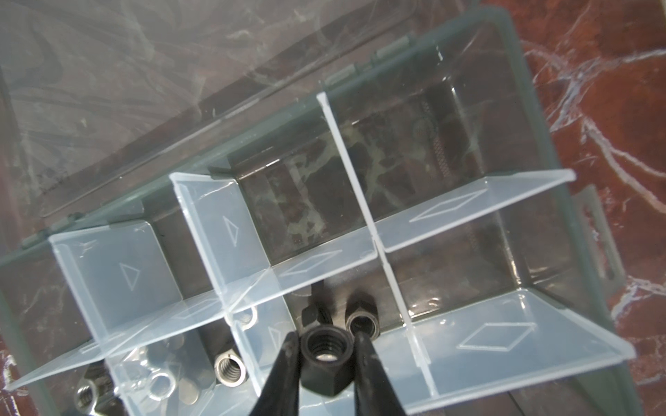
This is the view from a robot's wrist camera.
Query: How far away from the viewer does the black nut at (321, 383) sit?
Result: 8.1 cm.
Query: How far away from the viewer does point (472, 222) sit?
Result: 14.0 cm.
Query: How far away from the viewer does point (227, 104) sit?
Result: 15.5 cm.
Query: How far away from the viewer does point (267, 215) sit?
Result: 15.8 cm.
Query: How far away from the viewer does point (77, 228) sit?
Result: 12.4 cm.
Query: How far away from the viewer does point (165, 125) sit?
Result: 16.2 cm.
